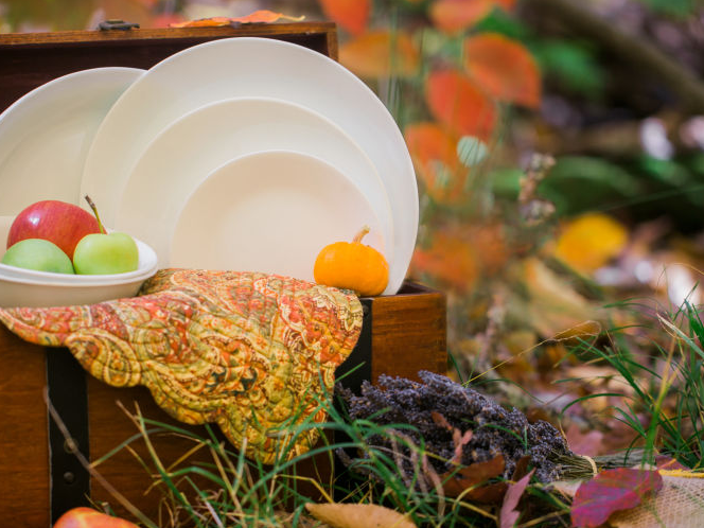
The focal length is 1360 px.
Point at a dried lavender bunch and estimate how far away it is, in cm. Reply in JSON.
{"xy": [461, 414], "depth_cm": 105.8}
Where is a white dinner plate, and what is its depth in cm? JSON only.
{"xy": [271, 82], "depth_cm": 126.8}
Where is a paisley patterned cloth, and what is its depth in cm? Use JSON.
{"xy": [211, 349], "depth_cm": 105.4}
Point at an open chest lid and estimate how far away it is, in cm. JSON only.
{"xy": [25, 64], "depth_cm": 127.1}
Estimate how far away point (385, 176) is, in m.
1.259
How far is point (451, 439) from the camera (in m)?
1.059
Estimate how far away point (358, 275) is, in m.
1.152
